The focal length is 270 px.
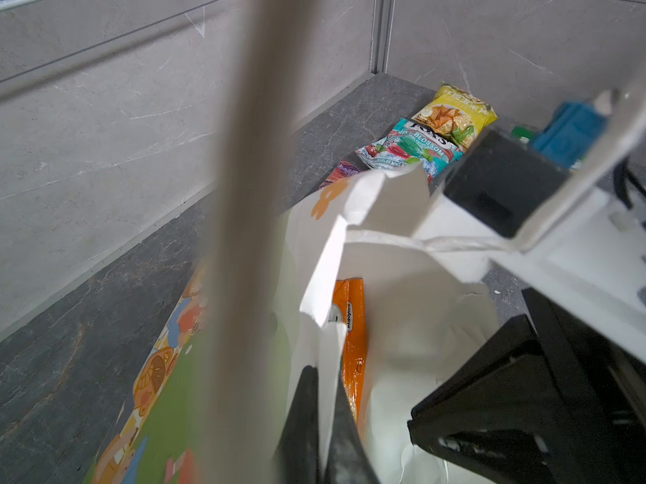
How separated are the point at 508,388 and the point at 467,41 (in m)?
0.688

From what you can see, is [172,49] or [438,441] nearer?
[438,441]

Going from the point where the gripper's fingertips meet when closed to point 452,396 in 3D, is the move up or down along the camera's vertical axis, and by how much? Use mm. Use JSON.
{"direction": "down", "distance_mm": 22}

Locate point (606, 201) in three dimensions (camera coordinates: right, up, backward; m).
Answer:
(0.083, 0.011, -0.079)

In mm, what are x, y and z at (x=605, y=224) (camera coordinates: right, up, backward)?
(83, 5, -80)

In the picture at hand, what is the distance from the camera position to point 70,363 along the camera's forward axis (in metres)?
0.334

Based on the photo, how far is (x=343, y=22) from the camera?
0.559 meters

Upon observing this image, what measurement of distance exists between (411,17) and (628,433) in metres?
0.754

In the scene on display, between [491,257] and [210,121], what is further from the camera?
[210,121]

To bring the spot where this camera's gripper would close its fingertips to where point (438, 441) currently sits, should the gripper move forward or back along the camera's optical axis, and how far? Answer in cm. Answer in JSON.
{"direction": "forward", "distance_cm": 4.0}

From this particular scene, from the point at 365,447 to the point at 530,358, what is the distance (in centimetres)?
15.9

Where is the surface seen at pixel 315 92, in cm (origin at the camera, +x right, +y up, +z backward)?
(-1.6, 31.5, -59.9)

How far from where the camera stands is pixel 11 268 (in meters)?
0.349

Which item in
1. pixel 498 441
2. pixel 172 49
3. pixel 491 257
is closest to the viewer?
pixel 491 257

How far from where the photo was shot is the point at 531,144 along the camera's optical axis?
0.294 feet

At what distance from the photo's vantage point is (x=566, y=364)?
9.6cm

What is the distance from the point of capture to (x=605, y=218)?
8.0 cm

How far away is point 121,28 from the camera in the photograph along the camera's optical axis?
308 mm

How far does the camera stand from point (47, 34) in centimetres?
26.9

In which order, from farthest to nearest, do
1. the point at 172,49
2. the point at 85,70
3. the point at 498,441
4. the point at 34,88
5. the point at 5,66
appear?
1. the point at 172,49
2. the point at 85,70
3. the point at 34,88
4. the point at 5,66
5. the point at 498,441

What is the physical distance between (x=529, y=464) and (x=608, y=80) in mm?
648

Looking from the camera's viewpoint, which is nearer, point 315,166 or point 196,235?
point 196,235

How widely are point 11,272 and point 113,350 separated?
0.169 metres

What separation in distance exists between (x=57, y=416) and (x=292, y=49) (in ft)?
1.956

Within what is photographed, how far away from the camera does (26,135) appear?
296mm

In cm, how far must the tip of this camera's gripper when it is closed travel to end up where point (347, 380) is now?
15.3

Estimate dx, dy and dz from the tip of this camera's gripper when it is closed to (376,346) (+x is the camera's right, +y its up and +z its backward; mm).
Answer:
(48, -38, -144)
